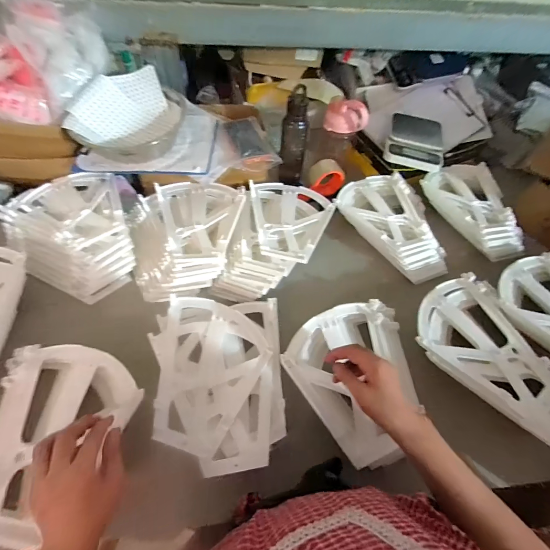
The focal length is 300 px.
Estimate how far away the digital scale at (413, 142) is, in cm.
80.4
